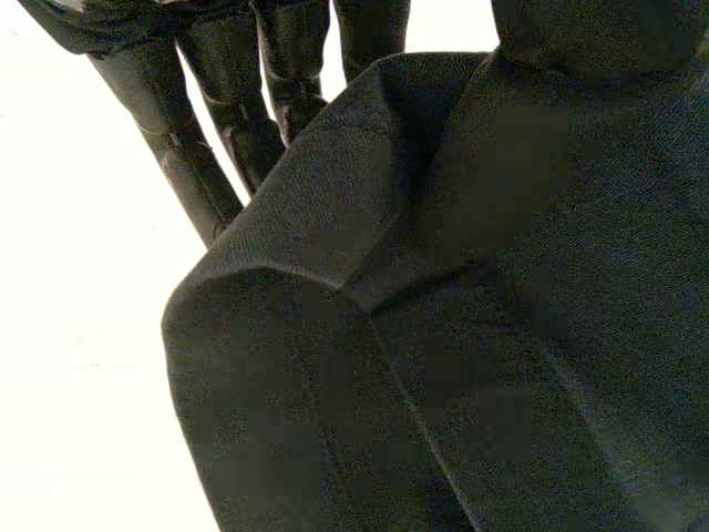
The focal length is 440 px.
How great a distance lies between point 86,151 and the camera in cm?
49.9

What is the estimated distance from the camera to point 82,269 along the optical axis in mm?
467

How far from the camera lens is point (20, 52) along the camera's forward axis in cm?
50.5

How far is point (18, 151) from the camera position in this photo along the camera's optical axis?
477 mm

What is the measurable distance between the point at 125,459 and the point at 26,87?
1.420 feet

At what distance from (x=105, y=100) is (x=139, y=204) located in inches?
5.50

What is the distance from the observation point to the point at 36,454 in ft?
1.357

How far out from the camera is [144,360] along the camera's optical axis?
1.522 ft

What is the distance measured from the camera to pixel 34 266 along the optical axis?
1.488ft

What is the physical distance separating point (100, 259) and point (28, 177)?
0.119 metres

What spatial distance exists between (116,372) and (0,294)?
0.139m

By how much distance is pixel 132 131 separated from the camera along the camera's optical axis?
0.522 meters

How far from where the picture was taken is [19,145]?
18.82 inches

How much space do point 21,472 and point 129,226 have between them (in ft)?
0.859

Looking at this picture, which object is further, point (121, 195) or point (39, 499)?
point (121, 195)

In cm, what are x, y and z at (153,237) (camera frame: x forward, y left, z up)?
(49.9, 23.3, 3.7)

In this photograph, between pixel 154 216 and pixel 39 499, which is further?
pixel 154 216

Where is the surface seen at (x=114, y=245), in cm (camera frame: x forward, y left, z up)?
(48.4, 26.9, 2.7)

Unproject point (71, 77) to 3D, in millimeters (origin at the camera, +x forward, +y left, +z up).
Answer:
(515, 340, 231)

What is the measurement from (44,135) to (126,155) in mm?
86
